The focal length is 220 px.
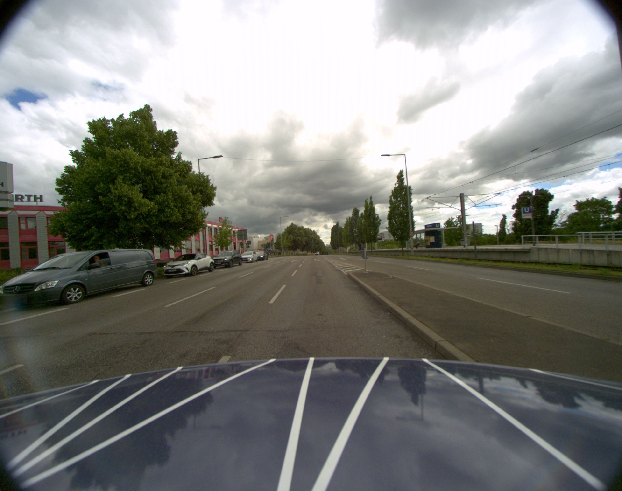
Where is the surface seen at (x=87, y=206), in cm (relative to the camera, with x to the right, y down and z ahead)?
(-1314, -230, 1307)

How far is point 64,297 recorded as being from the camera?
7.07m

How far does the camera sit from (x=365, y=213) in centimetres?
3674

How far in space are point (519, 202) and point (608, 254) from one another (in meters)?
37.8

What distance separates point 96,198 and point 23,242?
72.1 ft

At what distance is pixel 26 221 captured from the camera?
25920 mm

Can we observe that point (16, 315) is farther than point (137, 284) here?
No

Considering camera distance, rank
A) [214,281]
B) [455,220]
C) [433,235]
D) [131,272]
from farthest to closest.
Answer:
[455,220] > [433,235] > [214,281] > [131,272]

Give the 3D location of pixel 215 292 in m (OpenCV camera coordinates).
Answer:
(-3.75, 1.87, 8.70)

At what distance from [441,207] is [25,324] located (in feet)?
102

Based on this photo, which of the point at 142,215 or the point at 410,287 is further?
the point at 142,215

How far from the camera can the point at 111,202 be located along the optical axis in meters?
12.6

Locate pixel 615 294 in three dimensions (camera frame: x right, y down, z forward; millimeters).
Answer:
(8737, 1397, 6202)

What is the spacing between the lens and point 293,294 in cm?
789

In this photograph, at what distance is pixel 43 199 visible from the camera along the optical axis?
85.8 ft

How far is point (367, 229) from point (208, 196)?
1015 inches

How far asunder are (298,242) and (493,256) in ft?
195

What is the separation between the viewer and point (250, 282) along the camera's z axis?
10.9 meters

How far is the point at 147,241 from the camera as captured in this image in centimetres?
1646

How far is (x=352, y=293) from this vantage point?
7.63 meters

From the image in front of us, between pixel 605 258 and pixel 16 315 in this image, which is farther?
pixel 605 258

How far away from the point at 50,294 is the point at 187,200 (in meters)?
9.34

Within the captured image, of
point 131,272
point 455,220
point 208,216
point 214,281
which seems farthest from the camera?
point 455,220
